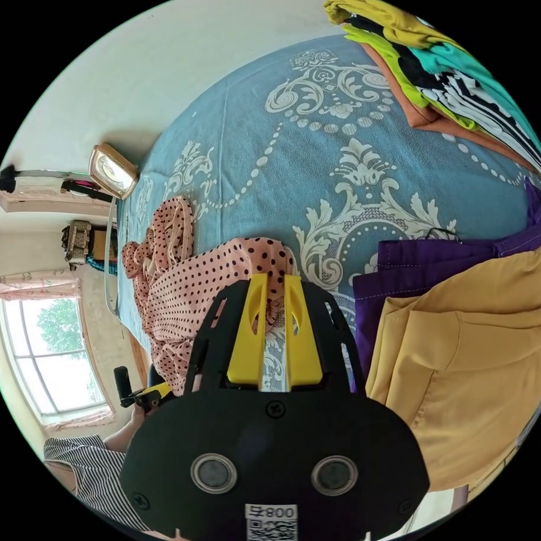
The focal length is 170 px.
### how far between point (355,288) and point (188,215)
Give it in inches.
Best guess: 14.9 inches.

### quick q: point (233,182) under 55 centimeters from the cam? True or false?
True.

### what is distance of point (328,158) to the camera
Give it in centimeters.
Maybe 19.5 centimeters.

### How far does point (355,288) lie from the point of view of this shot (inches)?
Around 6.2 inches.

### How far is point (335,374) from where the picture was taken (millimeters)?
Point (335,374) sits about 56 millimeters away.

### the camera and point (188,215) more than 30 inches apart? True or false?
False.

